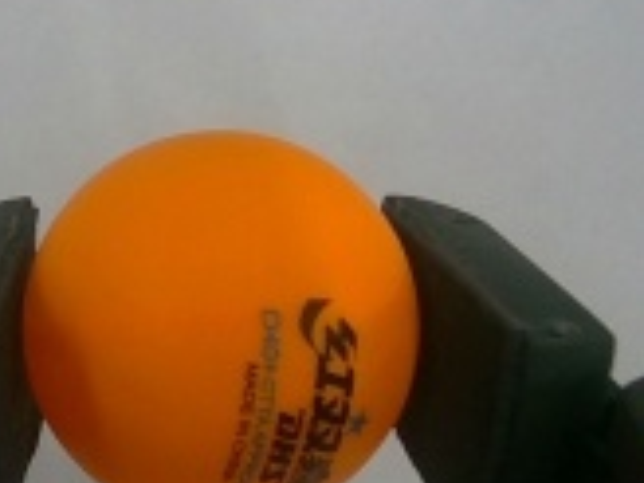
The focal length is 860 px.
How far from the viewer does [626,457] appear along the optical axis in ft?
0.25

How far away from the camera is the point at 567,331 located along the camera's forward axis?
0.266ft

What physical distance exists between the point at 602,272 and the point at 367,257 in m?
0.09

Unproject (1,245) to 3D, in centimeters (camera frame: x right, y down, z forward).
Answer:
(-3.6, 0.0, 9.2)

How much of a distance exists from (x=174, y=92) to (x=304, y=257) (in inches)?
3.43

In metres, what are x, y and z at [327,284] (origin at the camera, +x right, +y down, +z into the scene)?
(0.000, 0.004, 0.088)

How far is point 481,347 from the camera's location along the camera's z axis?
86 mm

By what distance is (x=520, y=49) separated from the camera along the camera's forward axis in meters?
0.17

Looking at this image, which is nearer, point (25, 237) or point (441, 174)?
point (25, 237)

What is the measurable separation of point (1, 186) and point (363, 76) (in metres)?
0.07

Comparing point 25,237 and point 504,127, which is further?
point 504,127

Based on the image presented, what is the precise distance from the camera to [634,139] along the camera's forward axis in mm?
172

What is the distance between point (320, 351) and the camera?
0.282 ft

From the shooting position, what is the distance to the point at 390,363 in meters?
0.09

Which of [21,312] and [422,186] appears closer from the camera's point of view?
[21,312]

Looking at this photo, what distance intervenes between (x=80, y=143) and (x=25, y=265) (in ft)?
0.23

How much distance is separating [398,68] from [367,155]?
1.8 centimetres

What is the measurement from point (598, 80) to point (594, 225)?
2.7 centimetres

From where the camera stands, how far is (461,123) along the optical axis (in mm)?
170

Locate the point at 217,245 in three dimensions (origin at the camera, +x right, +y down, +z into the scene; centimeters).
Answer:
(-1.1, 0.0, 8.5)

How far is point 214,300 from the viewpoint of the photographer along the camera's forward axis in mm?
83
